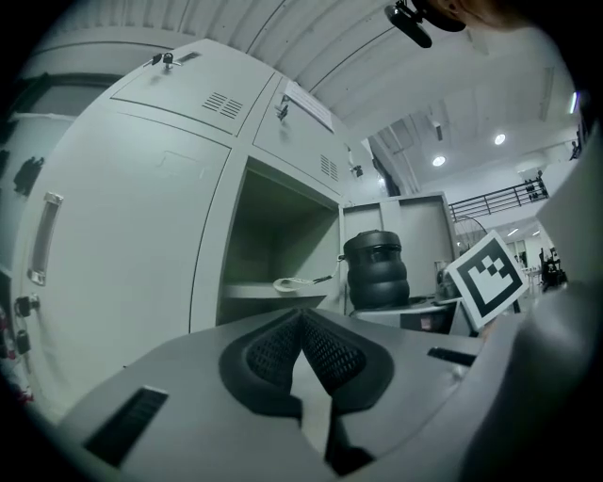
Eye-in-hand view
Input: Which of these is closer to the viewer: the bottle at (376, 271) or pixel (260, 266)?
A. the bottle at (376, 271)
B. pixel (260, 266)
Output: A. the bottle at (376, 271)
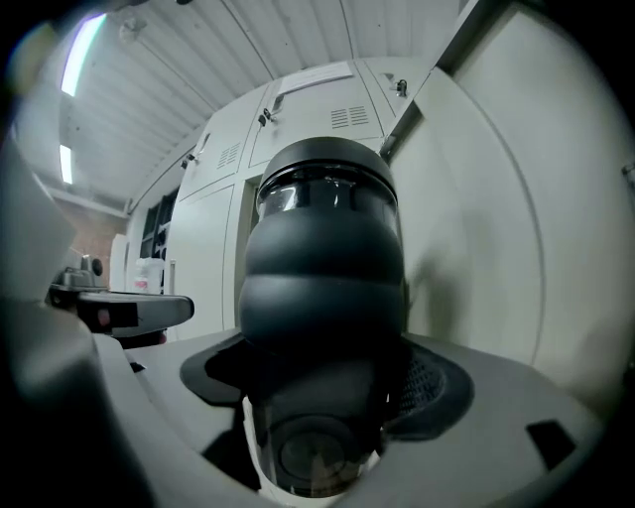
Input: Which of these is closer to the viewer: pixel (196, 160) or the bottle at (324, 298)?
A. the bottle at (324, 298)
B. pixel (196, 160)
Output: A. the bottle at (324, 298)
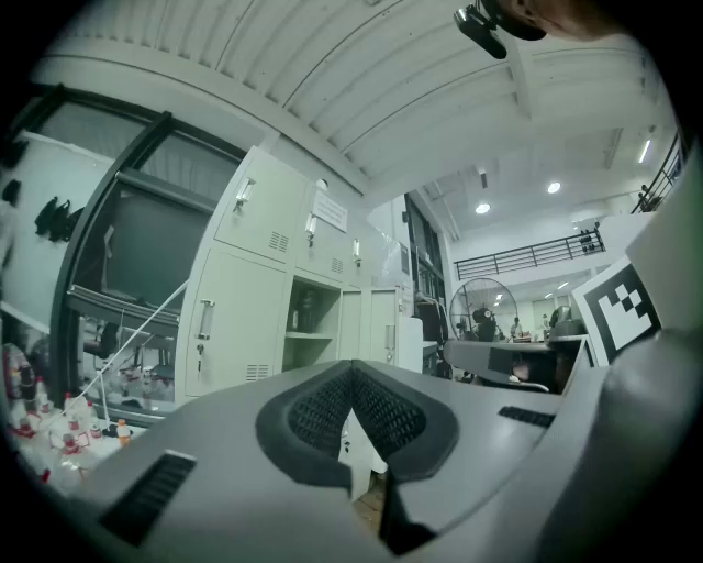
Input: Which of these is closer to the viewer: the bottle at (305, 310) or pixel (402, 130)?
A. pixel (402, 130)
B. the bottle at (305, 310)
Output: B. the bottle at (305, 310)
